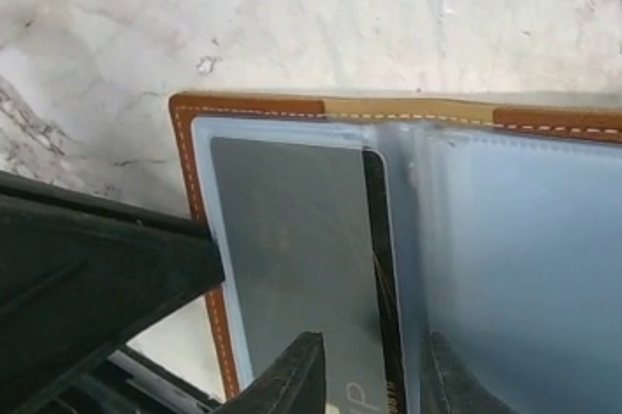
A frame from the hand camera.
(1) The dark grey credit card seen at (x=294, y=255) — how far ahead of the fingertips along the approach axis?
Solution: About 2.7 centimetres.
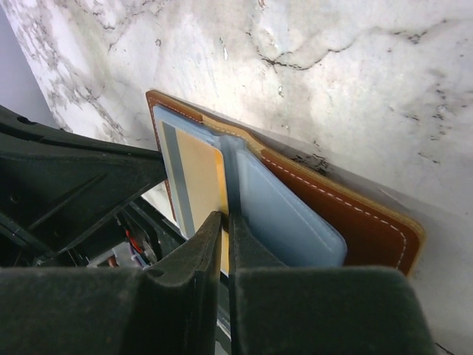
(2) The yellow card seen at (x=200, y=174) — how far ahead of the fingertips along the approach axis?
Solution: About 1.5 centimetres.
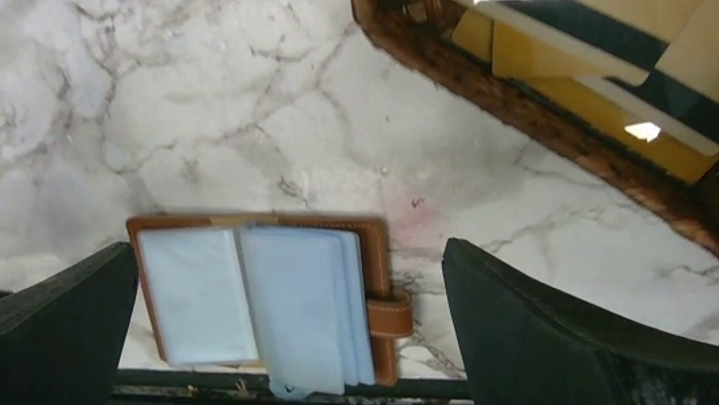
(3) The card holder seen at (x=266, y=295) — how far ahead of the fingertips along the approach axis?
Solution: About 5.9 centimetres.
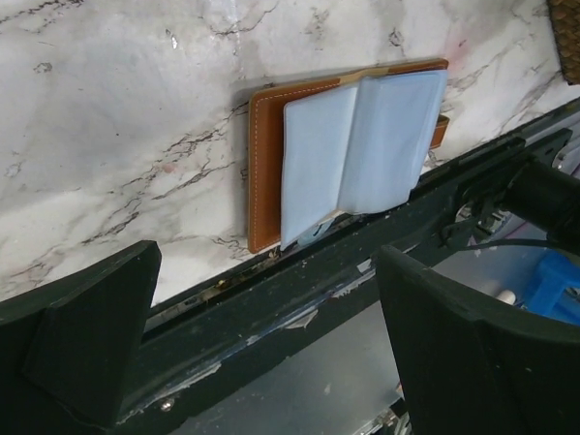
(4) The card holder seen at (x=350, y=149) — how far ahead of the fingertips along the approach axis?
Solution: About 10.4 centimetres.
